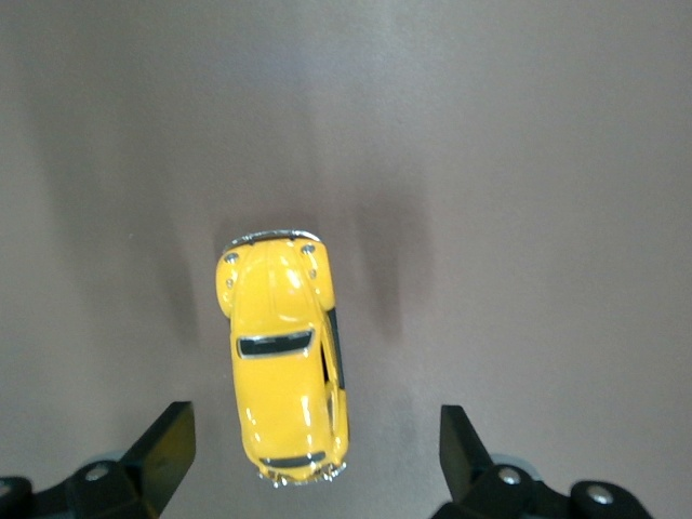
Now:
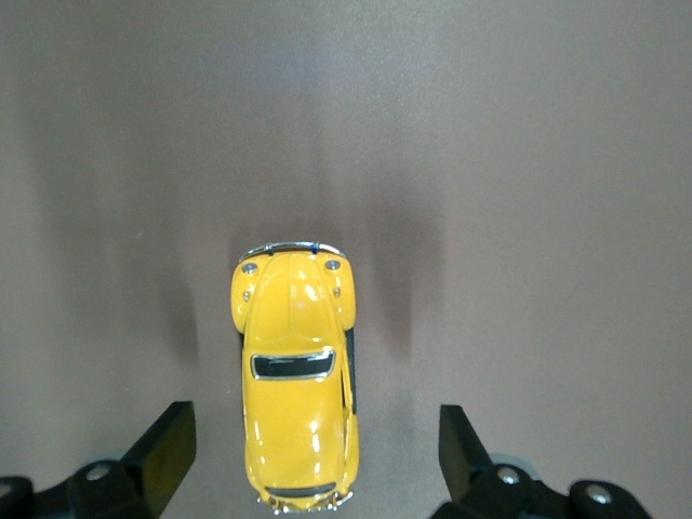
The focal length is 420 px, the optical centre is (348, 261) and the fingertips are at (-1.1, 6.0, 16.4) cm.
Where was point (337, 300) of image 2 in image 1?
[314, 281]
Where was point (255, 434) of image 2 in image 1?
[246, 410]
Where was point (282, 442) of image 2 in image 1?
[271, 416]
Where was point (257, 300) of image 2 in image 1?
[240, 286]
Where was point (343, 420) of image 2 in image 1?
[326, 392]
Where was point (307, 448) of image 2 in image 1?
[294, 420]
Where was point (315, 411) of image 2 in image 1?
[298, 384]
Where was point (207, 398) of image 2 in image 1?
[206, 384]
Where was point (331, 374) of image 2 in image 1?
[311, 350]
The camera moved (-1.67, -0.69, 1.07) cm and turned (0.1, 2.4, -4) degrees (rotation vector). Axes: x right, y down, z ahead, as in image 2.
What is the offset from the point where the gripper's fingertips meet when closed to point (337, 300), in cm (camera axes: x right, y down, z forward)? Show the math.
Match in image 1: (314, 281)
Lens distortion: small
Corrected for the turn = (314, 281) rotated by (-0.1, -2.4, 4) degrees = (295, 279)
Shift in x = 295 - 337 = -42 px
Pixels from centre = 295 - 348 = -53 px
Depth = (focal length * move right - pixels from centre * move ahead) / shift = (420 * (-1.67) - (-53) * 1.07) / (-42) = (-701.4 - (-56.71)) / (-42) = -644.69 / (-42) = 15.3 cm
Right of the camera = (x - centre x) * depth / focal length = (337 - 348) * 15.3 / 420 = -0.4 cm
Down from the camera = (y - centre y) * depth / focal length = (300 - 261) * 15.3 / 420 = 1.4 cm
From the fingertips = (right, down, depth) - fingertips = (-0.4, 1.4, 15.3) - (-1.1, 6.0, 16.4) = (0.7, -4.6, -1.1) cm
Would closing now pinch that exact spot? no
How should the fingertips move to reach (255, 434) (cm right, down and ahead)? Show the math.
Match in image 1: (246, 410)
Lens distortion: small
Corrected for the turn = (246, 410) rotated by (-0.1, -2.4, 4) degrees = (217, 404)
Shift in x = 217 - 255 = -38 px
Pixels from centre = 217 - 348 = -131 px
Depth = (focal length * move right - pixels from centre * move ahead) / shift = (420 * (-1.67) - (-131) * 1.07) / (-38) = (-701.4 - (-140.17)) / (-38) = -561.23 / (-38) = 14.8 cm
Right of the camera = (x - centre x) * depth / focal length = (255 - 348) * 14.8 / 420 = -3.3 cm
Down from the camera = (y - centre y) * depth / focal length = (434 - 261) * 14.8 / 420 = 6.1 cm
From the fingertips = (right, down, depth) - fingertips = (-3.3, 6.1, 14.8) - (-1.1, 6.0, 16.4) = (-2.2, 0.1, -1.6) cm
Would closing now pinch that exact spot? maybe
